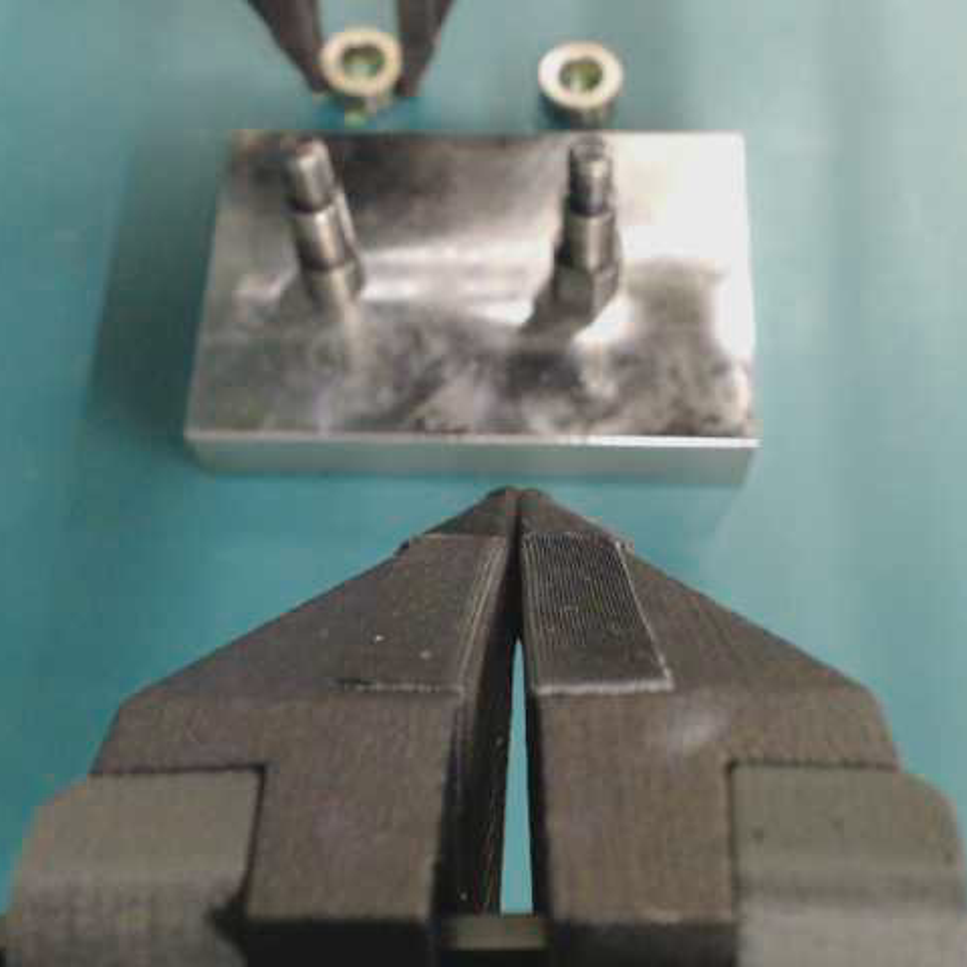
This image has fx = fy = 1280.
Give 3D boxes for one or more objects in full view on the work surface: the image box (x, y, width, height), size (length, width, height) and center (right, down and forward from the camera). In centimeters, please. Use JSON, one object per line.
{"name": "metal block with pegs", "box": [185, 133, 572, 346], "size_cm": [14.6, 10.0, 7.3], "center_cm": [-0.3, -5.9, 33.3]}

